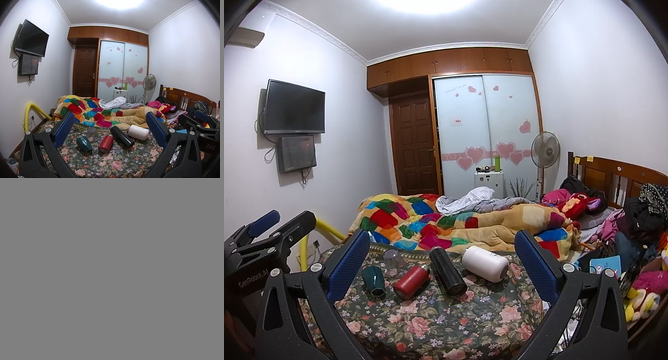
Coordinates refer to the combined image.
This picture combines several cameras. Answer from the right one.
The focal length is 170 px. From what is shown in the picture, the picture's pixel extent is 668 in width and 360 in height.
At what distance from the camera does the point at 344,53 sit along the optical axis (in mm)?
1508

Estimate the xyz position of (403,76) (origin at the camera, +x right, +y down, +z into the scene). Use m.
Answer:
(-0.551, -1.584, 2.147)

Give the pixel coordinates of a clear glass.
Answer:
[394,259]

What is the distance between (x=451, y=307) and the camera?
37.0 cm

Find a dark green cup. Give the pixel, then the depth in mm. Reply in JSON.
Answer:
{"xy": [374, 283], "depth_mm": 416}

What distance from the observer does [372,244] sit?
0.80 metres

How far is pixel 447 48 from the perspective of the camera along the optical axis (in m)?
1.97

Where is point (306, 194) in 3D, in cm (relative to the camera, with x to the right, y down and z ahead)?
(-119.9, 10.2, 119.0)

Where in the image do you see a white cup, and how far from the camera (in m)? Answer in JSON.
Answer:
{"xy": [485, 264], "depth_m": 0.440}

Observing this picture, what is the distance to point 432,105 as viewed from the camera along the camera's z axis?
7.246 feet

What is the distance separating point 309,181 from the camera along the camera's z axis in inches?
48.80

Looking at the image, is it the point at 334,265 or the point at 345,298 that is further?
the point at 345,298

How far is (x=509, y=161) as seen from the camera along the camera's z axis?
2.24 meters

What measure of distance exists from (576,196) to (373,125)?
2786 millimetres

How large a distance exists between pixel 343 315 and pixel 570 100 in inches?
86.23

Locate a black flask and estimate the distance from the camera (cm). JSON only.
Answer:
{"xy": [448, 274], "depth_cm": 43.3}

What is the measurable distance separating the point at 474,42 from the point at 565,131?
5.884 feet

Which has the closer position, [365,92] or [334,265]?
[334,265]

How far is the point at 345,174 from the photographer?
181.9 centimetres

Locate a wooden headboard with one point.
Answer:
[612, 177]

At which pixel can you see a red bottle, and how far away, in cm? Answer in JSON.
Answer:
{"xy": [411, 281], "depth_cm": 42.6}

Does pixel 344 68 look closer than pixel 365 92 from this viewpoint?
Yes

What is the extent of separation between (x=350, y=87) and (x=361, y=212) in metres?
1.79
